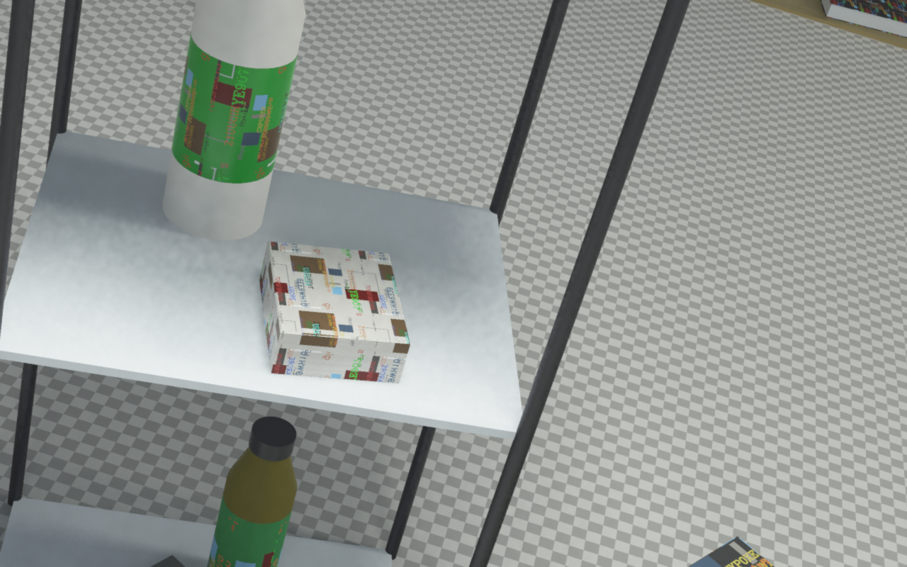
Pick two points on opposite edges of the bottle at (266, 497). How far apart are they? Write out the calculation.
Real size ≈ 4.6 cm
Edges: (225, 488), (292, 503)
Apparent size = √((292 − 225)² + (503 − 488)²) = 69 px
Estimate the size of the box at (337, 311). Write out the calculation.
Real size ≈ 7.7 cm
Edges: (263, 306), (403, 317)
Apparent size = √((403 − 263)² + (317 − 306)²) = 140 px
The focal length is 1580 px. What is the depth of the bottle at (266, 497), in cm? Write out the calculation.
Depth = focal length × real size ÷ apparent size = 1580 × 4.6 ÷ 69 = 105.3 cm
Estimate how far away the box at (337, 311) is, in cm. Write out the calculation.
Depth = focal length × real size ÷ apparent size = 1580 × 7.7 ÷ 140 = 86.9 cm
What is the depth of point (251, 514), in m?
1.052
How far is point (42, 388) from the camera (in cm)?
125.6
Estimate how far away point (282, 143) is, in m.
1.654
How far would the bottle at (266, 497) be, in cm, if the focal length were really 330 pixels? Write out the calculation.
Depth = focal length × real size ÷ apparent size = 330 × 4.6 ÷ 69 = 22.0 cm
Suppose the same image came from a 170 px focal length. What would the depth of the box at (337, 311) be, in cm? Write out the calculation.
Depth = focal length × real size ÷ apparent size = 170 × 7.7 ÷ 140 = 9.3 cm
